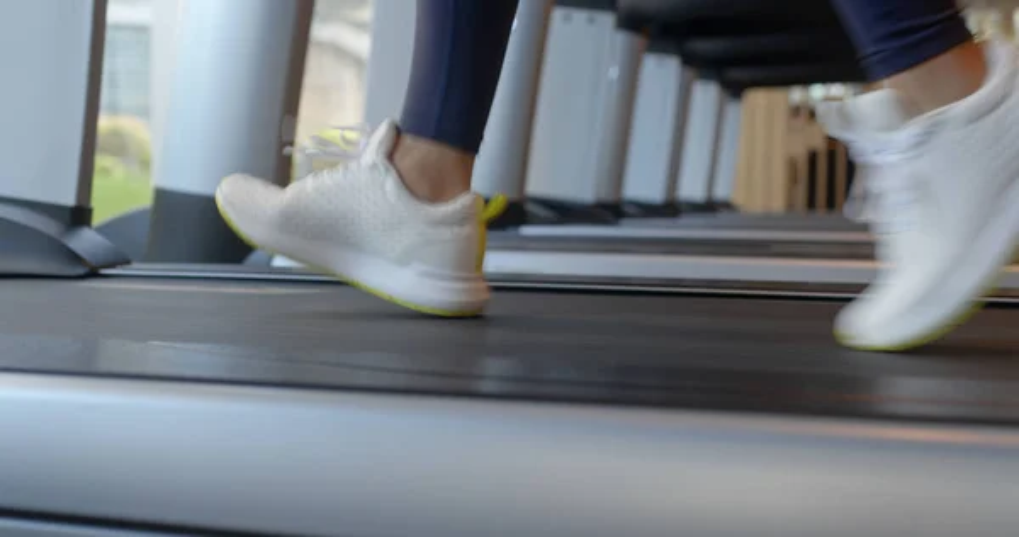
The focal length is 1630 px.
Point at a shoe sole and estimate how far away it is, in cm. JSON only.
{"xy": [372, 265], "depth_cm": 153.4}
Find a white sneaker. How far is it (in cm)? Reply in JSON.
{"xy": [369, 230], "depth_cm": 151.9}
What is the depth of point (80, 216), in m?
2.142
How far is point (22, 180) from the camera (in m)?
2.092
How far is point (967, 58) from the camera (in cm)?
121.3
